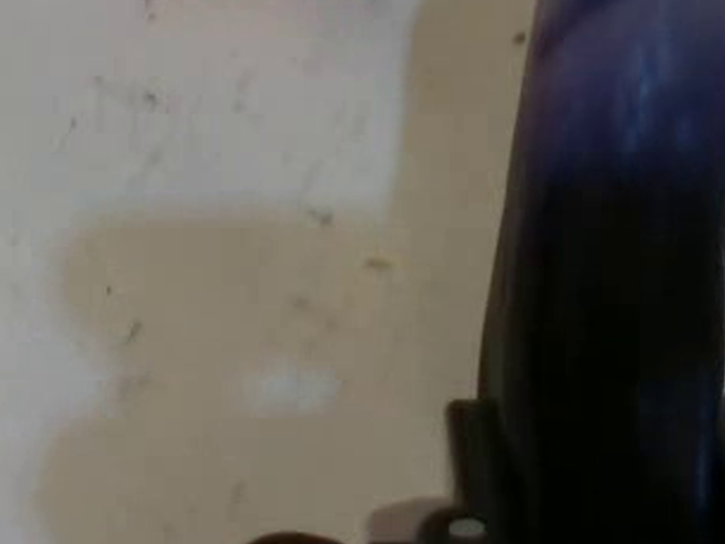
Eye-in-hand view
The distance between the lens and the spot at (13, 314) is 0.317 metres.
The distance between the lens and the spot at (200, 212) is 0.312 metres.
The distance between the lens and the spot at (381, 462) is 0.309 metres.
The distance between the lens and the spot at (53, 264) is 0.316 metres.
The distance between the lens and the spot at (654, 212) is 0.158 metres.
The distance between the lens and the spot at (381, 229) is 0.307 metres.
